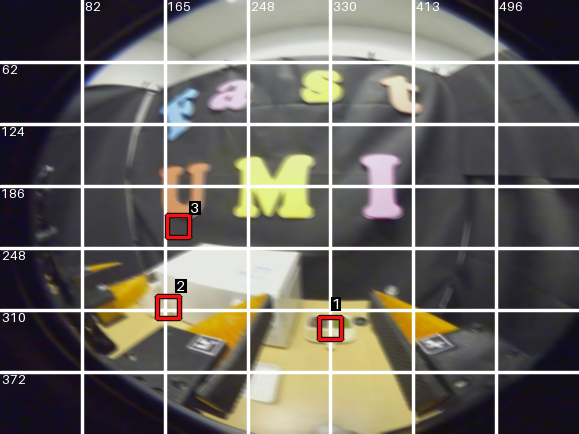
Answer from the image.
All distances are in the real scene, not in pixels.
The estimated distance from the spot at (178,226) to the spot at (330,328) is 93.7 centimeters.
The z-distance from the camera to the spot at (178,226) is 95.2 centimeters.
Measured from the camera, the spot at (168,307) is 55.5 centimeters away.
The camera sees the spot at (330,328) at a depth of 53.0 centimeters.
